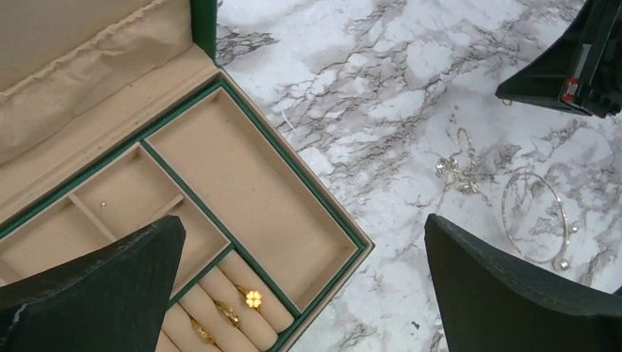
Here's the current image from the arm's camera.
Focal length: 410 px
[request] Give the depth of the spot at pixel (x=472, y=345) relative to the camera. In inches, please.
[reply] 4.1 in.
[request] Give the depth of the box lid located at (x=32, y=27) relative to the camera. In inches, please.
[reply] 6.8 in.
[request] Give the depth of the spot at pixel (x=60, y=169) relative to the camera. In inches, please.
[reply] 8.9 in.
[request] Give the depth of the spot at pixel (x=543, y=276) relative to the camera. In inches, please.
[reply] 3.5 in.
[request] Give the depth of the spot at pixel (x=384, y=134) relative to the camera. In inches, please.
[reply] 15.5 in.
